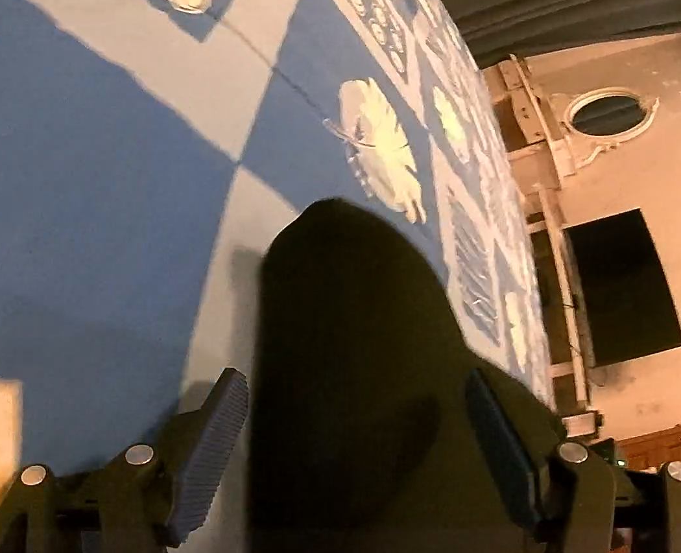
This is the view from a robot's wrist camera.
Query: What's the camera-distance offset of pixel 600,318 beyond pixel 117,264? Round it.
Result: around 5 feet
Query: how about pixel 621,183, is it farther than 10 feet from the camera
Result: nope
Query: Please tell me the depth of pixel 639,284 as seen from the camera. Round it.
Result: around 5 feet
